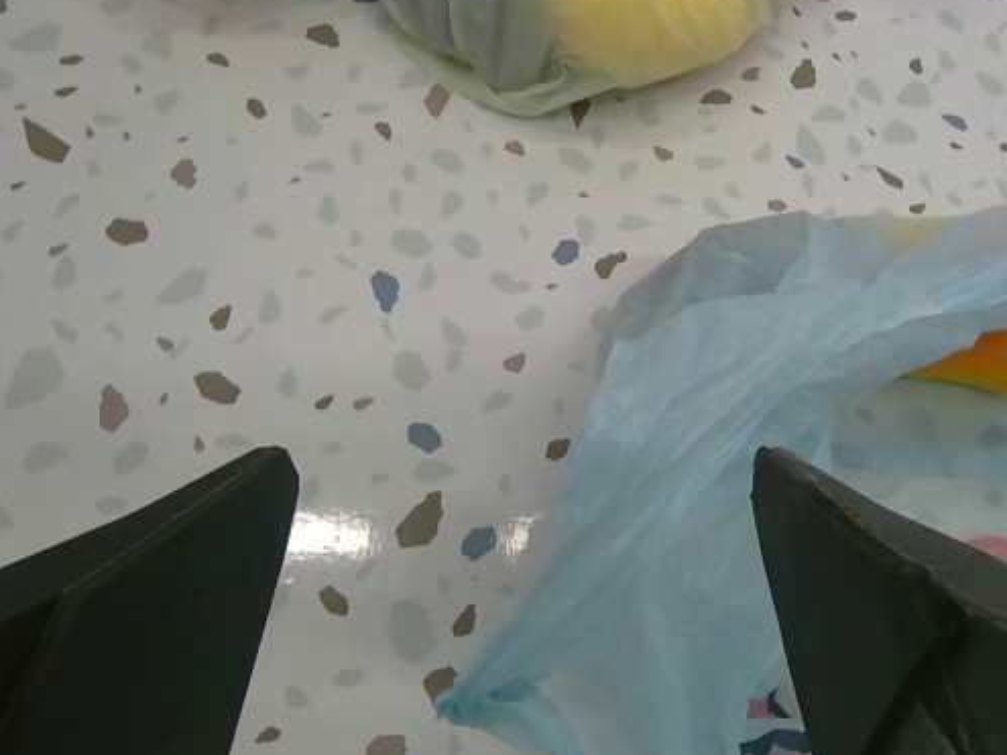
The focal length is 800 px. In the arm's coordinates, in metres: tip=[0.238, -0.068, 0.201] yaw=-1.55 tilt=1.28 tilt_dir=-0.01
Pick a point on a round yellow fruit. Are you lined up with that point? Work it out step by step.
Round yellow fruit: at (647, 11)
Going straight down, the gripper lands at: (491, 592)
Error right in the picture ≈ 0.059 m
Error up in the picture ≈ 0.238 m
Picture right, in the arm's axes = (cos(yaw), sin(yaw)) = (cos(-1.55), sin(-1.55)) = (0.021, -1.000)
Picture up, in the arm's axes = (-sin(yaw), cos(yaw)) = (1.000, 0.021)
Move = error right × picture right + error up × picture up = 0.059 × (0.021, -1.000) + 0.238 × (1.000, 0.021) = (0.239, -0.054) m
Target = tip + move = (0.238, -0.068) + (0.239, -0.054) = (0.477, -0.122) m
Length of the move = √(0.239² + (-0.054)²) = 0.245 m
Lined up (within 0.02 m)? 0.245 ≥ 0.02, so no
